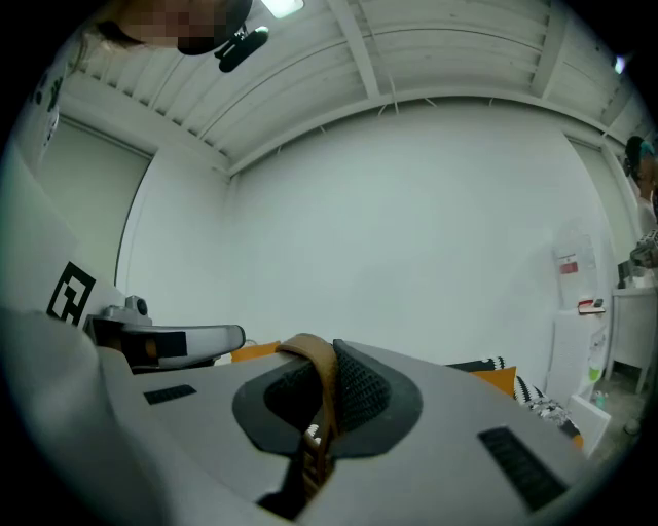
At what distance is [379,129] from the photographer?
3.797 feet

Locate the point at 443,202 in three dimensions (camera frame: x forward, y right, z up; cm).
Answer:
(88.0, 75.6, 41.7)

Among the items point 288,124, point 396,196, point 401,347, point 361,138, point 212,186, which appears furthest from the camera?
point 212,186

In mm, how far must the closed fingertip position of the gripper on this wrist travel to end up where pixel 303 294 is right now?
1105

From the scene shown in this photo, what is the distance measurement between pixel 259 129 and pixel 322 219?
4.837ft

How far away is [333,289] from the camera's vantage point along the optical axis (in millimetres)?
1088

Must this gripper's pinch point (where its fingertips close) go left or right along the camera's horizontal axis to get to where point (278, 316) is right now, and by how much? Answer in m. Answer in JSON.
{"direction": "left", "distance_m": 0.446}

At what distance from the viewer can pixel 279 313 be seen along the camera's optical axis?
4.064ft

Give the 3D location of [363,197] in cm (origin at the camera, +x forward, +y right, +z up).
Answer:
(111.6, 24.0, 50.7)

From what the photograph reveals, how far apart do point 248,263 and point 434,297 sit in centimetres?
163.2

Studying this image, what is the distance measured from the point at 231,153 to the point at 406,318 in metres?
2.73

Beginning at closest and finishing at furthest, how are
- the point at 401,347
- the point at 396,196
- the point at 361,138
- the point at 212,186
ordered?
the point at 401,347 < the point at 396,196 < the point at 361,138 < the point at 212,186

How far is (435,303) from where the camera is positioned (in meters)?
0.82

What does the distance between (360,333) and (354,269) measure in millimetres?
428

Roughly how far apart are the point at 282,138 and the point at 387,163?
1200 millimetres

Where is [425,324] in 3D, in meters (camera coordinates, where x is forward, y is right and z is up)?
(0.821, 0.560, -0.360)

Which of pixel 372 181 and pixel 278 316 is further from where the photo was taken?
pixel 278 316

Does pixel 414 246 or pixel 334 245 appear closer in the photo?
pixel 414 246

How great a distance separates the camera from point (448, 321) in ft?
2.52

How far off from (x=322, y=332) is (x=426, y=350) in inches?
27.45

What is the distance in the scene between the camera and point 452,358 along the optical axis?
709mm

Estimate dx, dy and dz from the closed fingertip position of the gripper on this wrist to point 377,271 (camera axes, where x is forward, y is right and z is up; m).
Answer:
(0.883, 0.307, 0.005)

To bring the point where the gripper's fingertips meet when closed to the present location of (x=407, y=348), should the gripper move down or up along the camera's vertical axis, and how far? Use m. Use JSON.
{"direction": "down", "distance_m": 0.465}

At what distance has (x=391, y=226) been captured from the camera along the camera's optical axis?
1003mm

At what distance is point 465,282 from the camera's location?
76.5 cm

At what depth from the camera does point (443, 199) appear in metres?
0.88

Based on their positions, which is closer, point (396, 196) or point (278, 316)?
point (396, 196)
